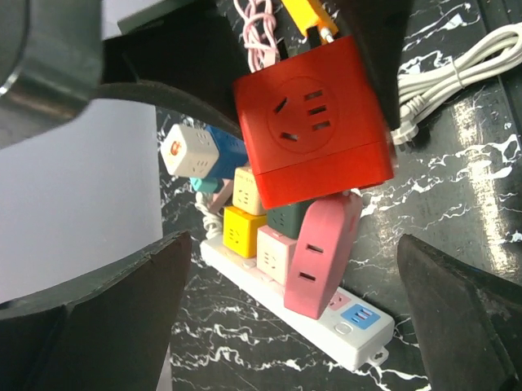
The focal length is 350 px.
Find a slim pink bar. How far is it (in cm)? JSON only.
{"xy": [331, 217], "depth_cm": 14.4}
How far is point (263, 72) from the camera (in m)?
0.149
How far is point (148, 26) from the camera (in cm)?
12.5
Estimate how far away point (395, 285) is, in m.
0.413
